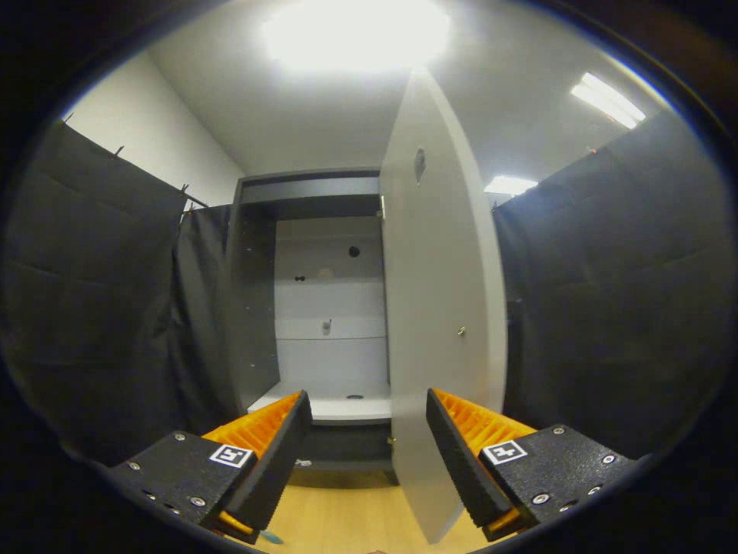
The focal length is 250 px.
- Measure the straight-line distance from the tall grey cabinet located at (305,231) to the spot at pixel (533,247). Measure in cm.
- about 102 cm
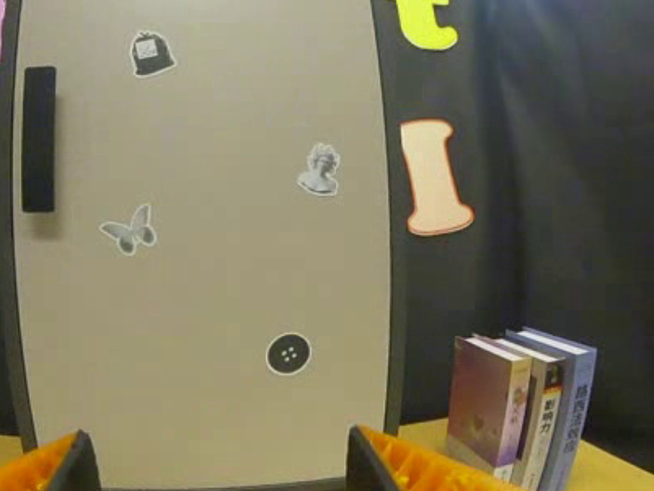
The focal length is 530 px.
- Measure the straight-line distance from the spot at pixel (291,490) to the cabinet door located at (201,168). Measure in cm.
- about 37 cm
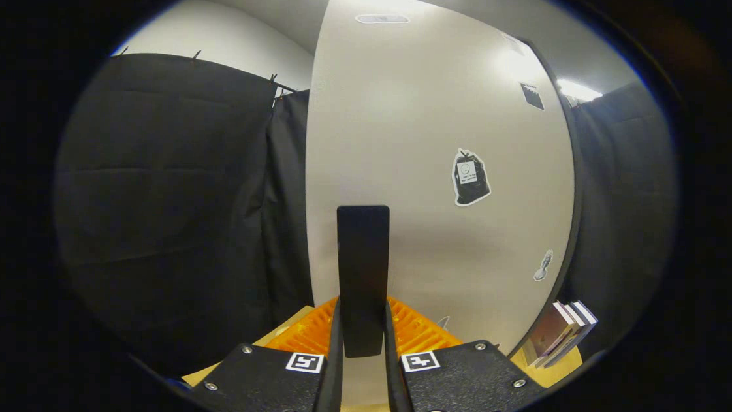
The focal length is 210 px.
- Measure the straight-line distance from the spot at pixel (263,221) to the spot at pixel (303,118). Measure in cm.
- about 71 cm
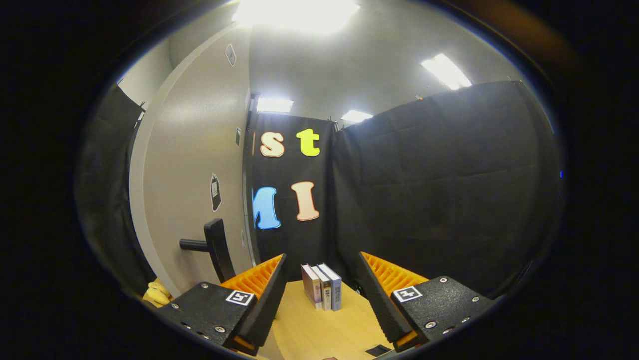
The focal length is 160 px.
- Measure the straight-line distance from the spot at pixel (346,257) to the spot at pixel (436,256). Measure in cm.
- about 64 cm
